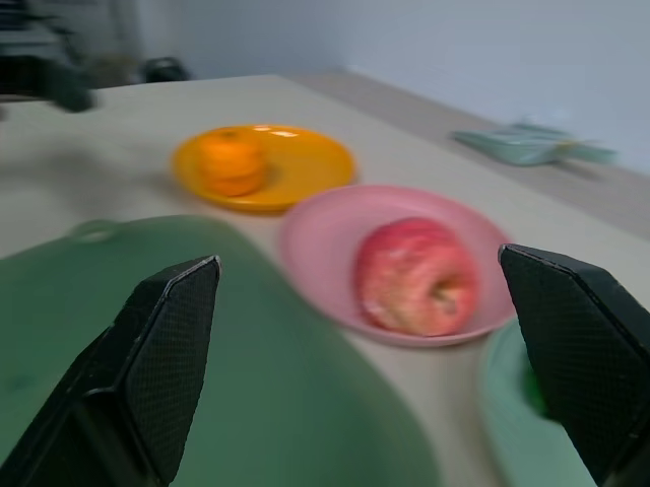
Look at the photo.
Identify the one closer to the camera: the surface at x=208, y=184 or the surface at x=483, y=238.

The closer one is the surface at x=483, y=238.

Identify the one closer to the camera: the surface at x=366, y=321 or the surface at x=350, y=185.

The closer one is the surface at x=366, y=321.

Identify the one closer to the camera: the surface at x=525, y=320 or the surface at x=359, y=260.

The closer one is the surface at x=525, y=320.

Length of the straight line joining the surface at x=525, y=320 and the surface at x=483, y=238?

About 10.5 inches.

